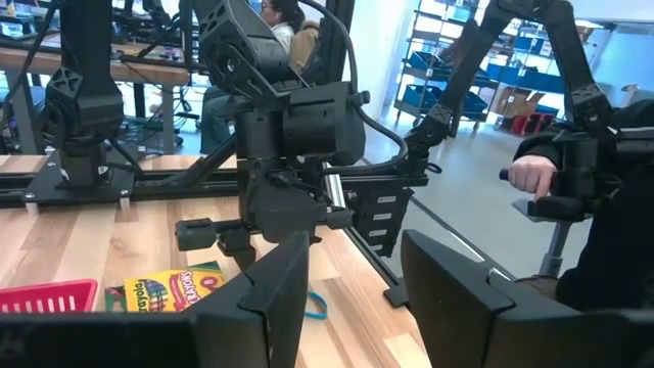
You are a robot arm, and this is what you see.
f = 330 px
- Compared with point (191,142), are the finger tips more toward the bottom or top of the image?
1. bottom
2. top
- 1.
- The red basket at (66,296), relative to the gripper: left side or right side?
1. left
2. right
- 1.
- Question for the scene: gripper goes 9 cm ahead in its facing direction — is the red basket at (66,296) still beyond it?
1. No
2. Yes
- 2.
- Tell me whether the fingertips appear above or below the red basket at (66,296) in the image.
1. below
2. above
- 2.
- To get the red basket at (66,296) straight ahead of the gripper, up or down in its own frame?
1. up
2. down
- 2.
